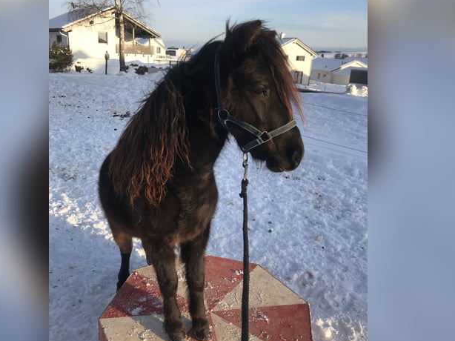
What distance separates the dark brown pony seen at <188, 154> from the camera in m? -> It's about 1.50 m away.
